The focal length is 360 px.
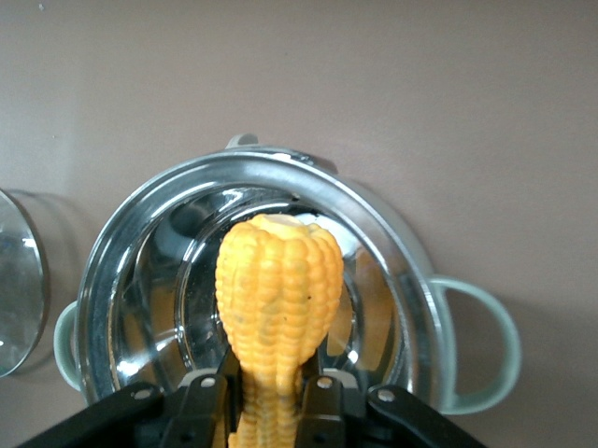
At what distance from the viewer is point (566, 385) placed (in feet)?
0.91

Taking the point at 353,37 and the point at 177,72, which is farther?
the point at 177,72

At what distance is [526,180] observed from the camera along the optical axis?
0.933ft

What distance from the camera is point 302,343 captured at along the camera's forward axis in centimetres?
12.7

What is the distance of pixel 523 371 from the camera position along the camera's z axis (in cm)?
27.9

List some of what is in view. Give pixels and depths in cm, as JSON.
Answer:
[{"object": "cob", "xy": [277, 289], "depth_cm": 12.0}]

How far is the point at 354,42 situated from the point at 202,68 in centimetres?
15.5

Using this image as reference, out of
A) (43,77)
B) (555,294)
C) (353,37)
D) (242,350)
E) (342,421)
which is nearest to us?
(342,421)

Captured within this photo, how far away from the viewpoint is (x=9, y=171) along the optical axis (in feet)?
1.44

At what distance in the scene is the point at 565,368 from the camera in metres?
0.28

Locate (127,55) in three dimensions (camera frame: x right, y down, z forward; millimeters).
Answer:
(-191, -187, 394)

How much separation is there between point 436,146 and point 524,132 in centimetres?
6.7

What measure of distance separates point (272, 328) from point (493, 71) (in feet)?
0.93

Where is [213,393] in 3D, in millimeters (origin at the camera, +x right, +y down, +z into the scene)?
(-27, 52, 112)

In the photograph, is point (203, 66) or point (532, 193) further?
point (203, 66)

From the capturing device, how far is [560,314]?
27.9 centimetres

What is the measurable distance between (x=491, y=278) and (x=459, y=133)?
12.0cm

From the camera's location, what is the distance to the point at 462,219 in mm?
291
